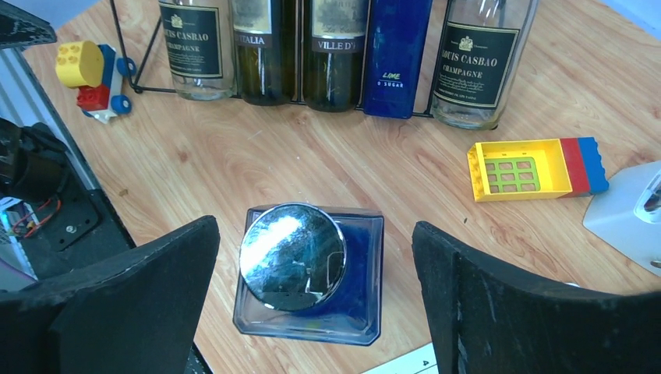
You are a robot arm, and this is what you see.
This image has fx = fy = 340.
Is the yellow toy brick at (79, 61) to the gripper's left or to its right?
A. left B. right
A
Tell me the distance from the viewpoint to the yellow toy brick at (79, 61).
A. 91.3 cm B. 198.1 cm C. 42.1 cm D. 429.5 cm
C
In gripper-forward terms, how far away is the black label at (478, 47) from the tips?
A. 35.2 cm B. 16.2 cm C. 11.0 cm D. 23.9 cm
D
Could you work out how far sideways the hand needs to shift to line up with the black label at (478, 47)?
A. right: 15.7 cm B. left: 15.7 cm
A
